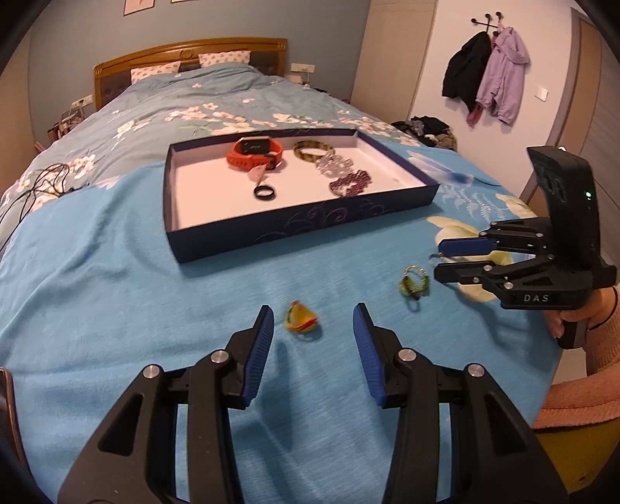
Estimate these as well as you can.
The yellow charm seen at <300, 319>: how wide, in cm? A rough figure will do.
Around 2 cm across.
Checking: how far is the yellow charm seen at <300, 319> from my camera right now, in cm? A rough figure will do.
Approximately 14 cm.
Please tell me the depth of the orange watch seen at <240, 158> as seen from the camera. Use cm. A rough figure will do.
Depth: 26 cm.
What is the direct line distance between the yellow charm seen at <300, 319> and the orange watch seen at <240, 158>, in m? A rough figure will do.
0.20 m
